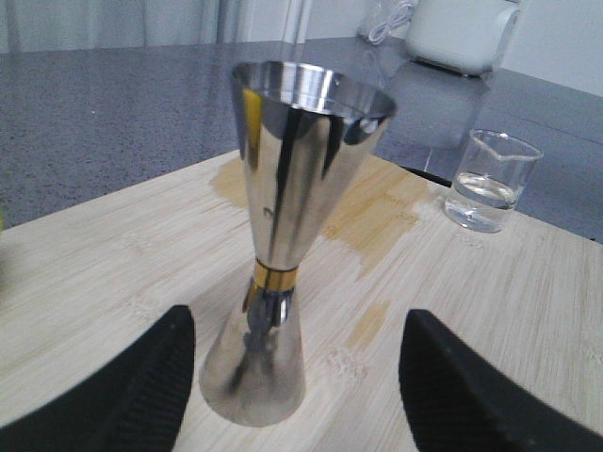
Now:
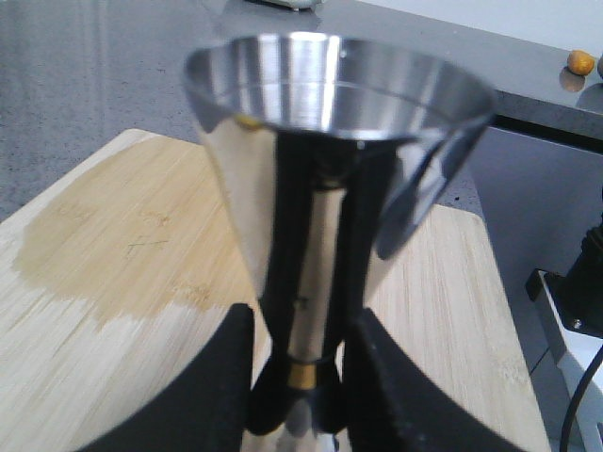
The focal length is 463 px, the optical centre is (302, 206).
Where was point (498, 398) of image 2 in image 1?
[578, 367]
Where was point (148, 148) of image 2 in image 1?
hidden
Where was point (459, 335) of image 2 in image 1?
[553, 317]
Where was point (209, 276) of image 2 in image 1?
[340, 222]
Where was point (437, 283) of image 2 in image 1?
[544, 280]
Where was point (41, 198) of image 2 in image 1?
[234, 153]
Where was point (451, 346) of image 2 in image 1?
[543, 322]
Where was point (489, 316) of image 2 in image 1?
[591, 315]
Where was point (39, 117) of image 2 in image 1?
hidden
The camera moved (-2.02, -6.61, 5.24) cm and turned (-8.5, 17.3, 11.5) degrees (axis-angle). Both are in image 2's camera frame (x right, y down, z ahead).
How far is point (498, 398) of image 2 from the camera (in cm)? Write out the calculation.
In image 1: (578, 367)
Lens distortion: small
With the camera's turn undone = (578, 367) rotated by (8.5, -17.3, -11.5) degrees = (424, 243)
Disparity in y = 243 - 398 = -155 px
Pixels from centre = 243 - 206 = 37 px
Depth = (focal length * move down - pixels from centre * move ahead) / disparity = (463 * (-6.61) - 37 * 5.24) / (-155) = (-3060.43 - 193.88) / (-155) = -3254.31 / (-155) = 21.0 cm
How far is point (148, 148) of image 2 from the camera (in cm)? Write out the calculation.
In image 1: hidden, so can't triangulate
Estimated depth: about 34.1 cm
